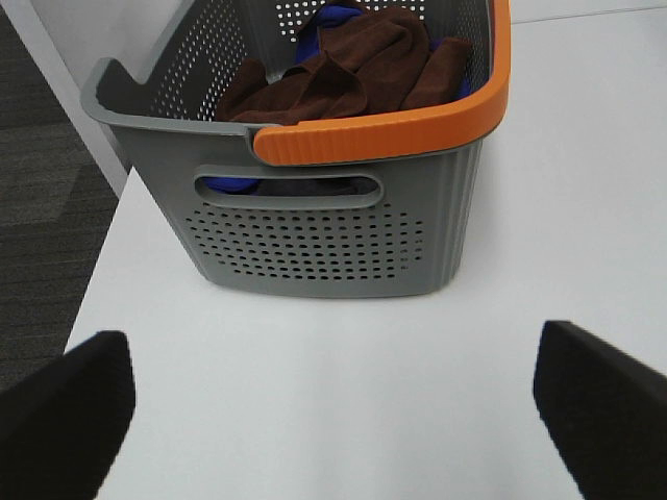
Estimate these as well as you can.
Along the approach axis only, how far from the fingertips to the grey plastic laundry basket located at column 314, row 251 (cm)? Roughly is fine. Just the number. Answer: 24
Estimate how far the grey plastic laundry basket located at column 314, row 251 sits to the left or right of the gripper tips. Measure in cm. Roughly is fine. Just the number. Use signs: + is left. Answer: 1
